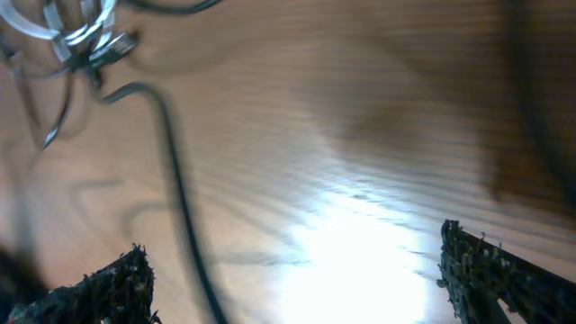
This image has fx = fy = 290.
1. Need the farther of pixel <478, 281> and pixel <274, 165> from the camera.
pixel <274, 165>
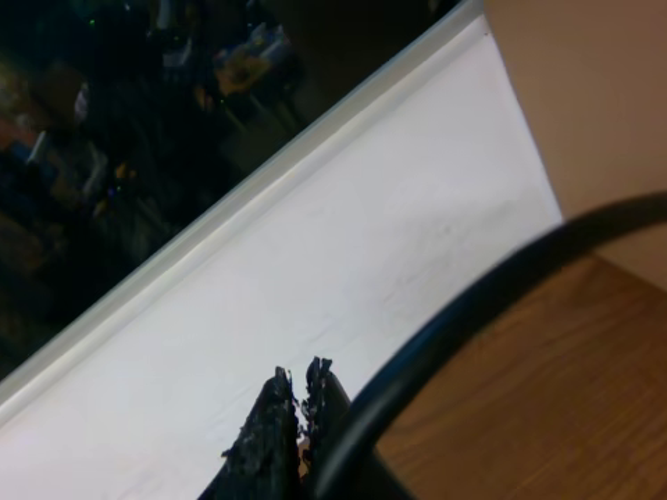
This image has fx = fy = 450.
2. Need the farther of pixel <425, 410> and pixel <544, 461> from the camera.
pixel <425, 410>
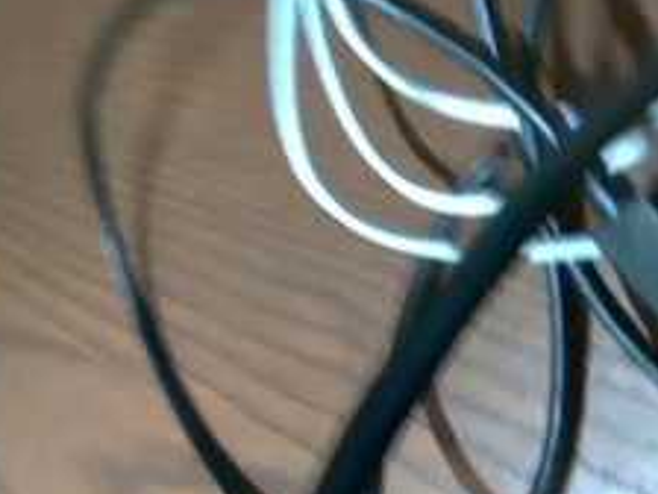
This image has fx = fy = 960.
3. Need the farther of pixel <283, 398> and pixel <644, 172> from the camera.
pixel <283, 398>
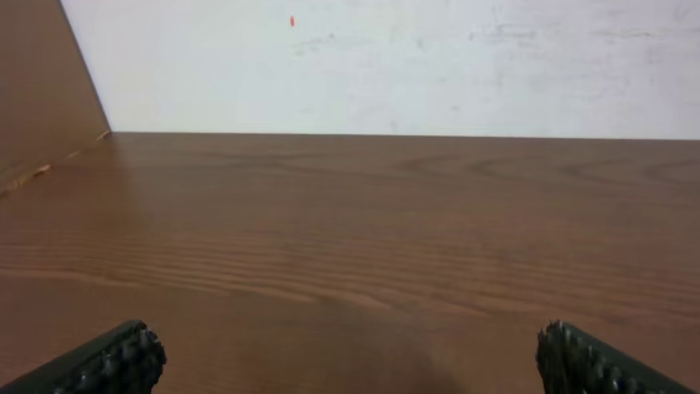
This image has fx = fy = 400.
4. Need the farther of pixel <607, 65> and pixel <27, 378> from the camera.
pixel <607, 65>
